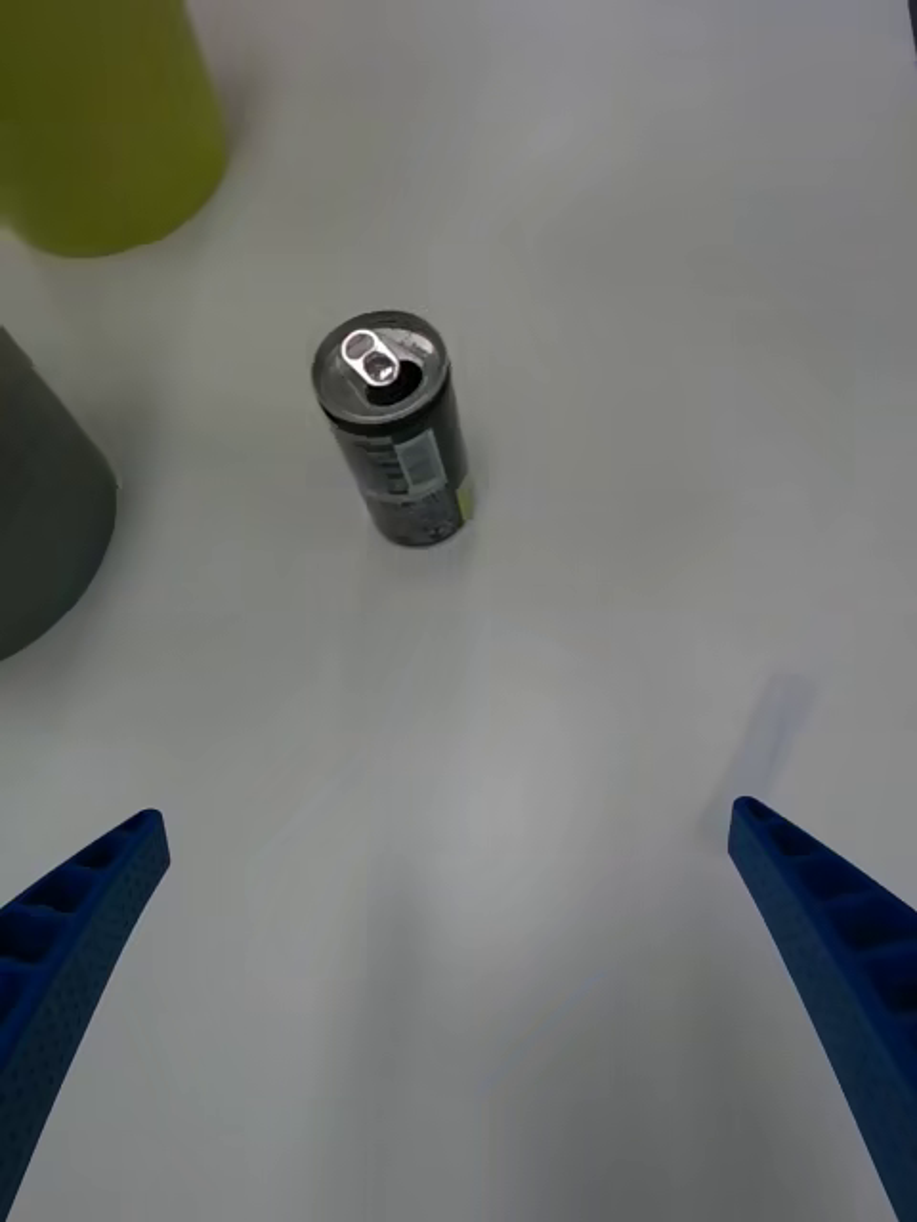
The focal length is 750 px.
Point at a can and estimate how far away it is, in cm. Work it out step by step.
Pixel: (390, 396)
Opposite edges: (337, 440), (457, 418)
Size in the image = √((457 - 337)² + (440 - 418)²) = 122 px
Real size ≈ 4.9 cm
Depth = focal length · real size / size in the image = 750 · 4.9 / 122 = 30.1 cm
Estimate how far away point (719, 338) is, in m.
0.40
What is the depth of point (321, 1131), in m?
0.29
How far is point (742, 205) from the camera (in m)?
0.43
